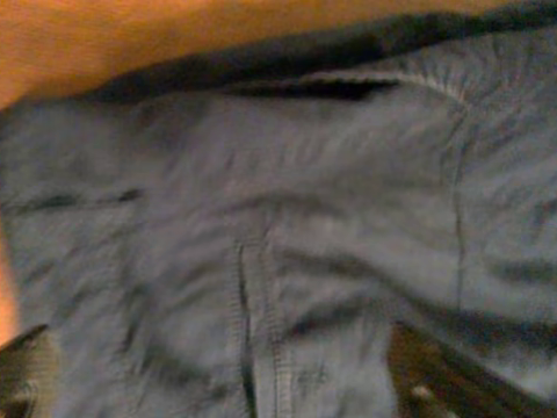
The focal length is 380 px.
camera-to-cloth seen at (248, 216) distance: 19.0 centimetres.
required lateral move for the cloth: Right.
